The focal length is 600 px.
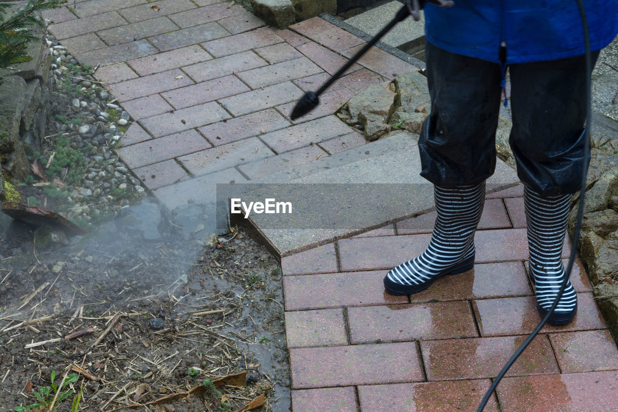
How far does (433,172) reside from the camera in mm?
2057

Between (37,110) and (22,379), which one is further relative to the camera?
(37,110)

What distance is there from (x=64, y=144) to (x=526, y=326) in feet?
8.68

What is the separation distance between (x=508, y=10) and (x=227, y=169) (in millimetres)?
1847

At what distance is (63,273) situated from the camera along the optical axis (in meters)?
2.46

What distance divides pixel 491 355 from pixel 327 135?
5.67ft

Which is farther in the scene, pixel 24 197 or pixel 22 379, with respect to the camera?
pixel 24 197

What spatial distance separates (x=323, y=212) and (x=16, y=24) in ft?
5.56

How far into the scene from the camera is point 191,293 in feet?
7.98

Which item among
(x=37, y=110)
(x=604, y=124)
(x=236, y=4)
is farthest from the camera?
(x=236, y=4)

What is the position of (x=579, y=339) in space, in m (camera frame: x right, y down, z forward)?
(0.95, 0.47, 2.09)

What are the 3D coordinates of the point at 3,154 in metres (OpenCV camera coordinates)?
(-1.46, -0.25, 2.85)

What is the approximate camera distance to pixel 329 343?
7.02 ft

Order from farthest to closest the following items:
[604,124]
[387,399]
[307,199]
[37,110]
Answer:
[604,124] → [37,110] → [307,199] → [387,399]

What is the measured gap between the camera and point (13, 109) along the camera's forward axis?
3.01 meters

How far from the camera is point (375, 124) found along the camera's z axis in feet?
11.1

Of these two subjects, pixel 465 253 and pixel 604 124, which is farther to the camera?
pixel 604 124

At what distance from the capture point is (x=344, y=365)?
2.05m

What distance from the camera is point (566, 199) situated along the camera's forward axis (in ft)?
6.57

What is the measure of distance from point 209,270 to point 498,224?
1269 mm

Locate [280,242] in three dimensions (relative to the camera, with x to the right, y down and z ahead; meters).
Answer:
(-0.12, 0.16, 2.56)

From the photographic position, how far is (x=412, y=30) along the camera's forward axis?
479cm

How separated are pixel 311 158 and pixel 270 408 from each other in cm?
157
